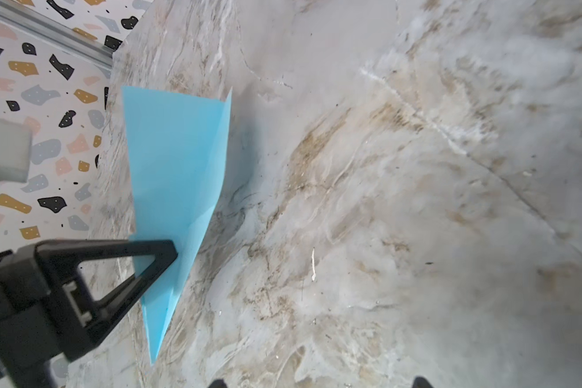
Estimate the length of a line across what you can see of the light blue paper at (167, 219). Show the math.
Physical size ~ 19.0 cm
Opposite edges: (158, 352), (176, 93)
Size in pixels = sqrt((176 - 158)**2 + (352 - 93)**2) = 260 px
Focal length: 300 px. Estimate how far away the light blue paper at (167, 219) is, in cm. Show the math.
Depth = focal length * physical size / size in pixels = 300 * 19.0 / 260 = 21.9 cm
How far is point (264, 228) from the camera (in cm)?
22.6
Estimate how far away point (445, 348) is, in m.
0.132
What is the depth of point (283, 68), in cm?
23.6
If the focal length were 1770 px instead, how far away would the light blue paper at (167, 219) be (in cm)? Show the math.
Depth = focal length * physical size / size in pixels = 1770 * 19.0 / 260 = 129.3 cm
